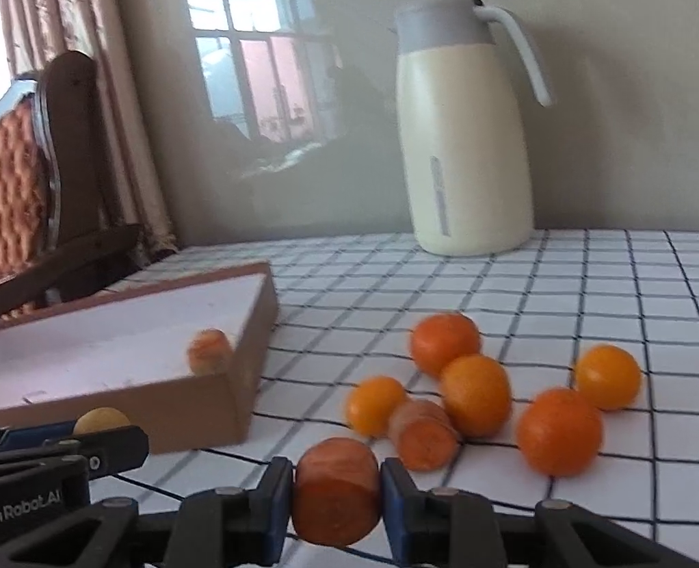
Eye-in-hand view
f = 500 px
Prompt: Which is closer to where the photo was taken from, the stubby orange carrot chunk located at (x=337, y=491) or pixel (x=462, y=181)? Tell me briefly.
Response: Should be the stubby orange carrot chunk located at (x=337, y=491).

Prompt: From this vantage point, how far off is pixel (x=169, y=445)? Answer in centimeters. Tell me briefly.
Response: Roughly 26.5 cm.

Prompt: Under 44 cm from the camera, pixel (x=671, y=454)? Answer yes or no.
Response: yes

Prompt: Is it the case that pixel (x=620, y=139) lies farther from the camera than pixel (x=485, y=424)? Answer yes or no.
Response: yes

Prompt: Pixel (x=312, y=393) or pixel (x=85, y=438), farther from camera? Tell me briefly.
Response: Pixel (x=312, y=393) is the farther one.

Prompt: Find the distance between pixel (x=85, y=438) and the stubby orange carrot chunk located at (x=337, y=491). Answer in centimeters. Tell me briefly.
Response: Just about 11.0 cm.

